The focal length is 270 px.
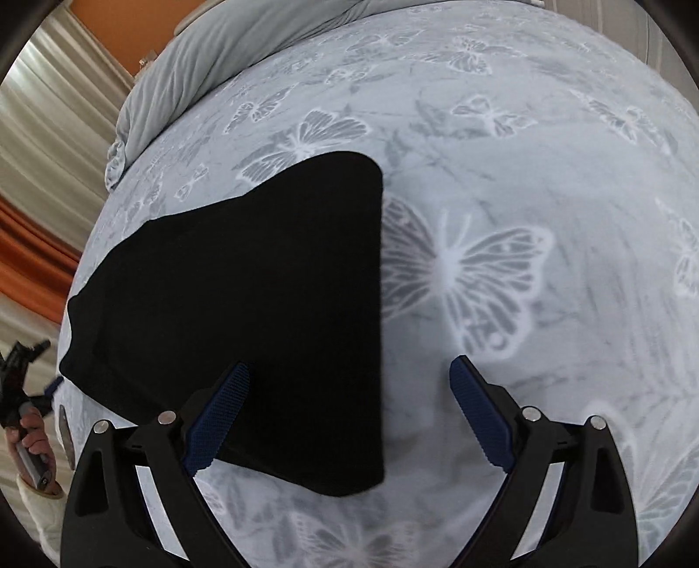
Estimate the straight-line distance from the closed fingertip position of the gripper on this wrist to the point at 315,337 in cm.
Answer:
2.1

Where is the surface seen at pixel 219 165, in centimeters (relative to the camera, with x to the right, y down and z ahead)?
(-16.6, -15.3, 29.5)

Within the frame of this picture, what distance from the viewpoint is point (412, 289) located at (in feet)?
0.456

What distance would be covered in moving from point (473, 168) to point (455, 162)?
0.014 meters

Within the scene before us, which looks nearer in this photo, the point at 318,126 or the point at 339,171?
the point at 339,171

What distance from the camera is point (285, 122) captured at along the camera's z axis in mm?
275

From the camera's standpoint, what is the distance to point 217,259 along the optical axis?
0.588ft

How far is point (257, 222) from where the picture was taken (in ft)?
0.583

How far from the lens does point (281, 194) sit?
0.591 feet

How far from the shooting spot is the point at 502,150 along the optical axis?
0.494 ft

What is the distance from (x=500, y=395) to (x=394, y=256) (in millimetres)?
95

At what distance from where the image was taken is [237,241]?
0.177 meters

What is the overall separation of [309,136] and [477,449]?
0.280 metres

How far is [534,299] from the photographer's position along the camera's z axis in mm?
111

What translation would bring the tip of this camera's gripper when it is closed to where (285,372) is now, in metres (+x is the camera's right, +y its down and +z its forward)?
(-0.033, 0.010, 0.003)

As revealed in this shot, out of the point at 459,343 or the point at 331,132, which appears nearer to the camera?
the point at 459,343

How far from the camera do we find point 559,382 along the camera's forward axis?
91 mm

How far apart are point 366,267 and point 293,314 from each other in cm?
4.6

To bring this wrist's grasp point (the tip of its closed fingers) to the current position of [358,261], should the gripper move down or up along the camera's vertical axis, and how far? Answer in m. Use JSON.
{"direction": "up", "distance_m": 0.048}

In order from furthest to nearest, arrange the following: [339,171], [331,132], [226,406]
[331,132]
[339,171]
[226,406]

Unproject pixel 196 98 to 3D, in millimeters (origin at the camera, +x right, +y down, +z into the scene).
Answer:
(-512, -624, 639)

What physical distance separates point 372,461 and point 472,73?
352 mm

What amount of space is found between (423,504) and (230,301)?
159 mm

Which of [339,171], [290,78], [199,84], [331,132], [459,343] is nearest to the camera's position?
[459,343]

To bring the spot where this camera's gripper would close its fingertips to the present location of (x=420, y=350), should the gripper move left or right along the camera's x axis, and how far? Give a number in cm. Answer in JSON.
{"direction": "right", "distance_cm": 3.4}

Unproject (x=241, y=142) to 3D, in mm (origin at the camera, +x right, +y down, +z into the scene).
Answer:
(-139, -185, 297)
